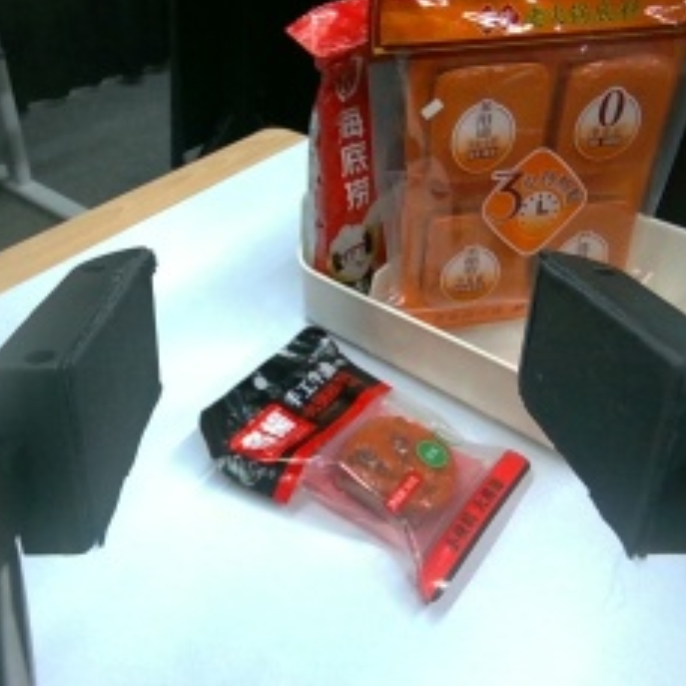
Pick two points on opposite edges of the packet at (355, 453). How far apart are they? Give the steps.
Actual span: about 15.2 cm
Opposite edges: (241, 381), (481, 534)
Span in the image = sqrt((481 - 241)^2 + (534 - 381)^2) = 285 px
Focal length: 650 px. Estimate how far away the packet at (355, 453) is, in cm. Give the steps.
Distance = focal length * actual span / span in the image = 650 * 15.2 / 285 = 34.7 cm
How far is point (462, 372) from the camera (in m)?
0.373
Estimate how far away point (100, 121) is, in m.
2.354
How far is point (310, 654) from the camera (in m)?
0.275
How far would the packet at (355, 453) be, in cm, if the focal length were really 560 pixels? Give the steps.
Distance = focal length * actual span / span in the image = 560 * 15.2 / 285 = 29.9 cm
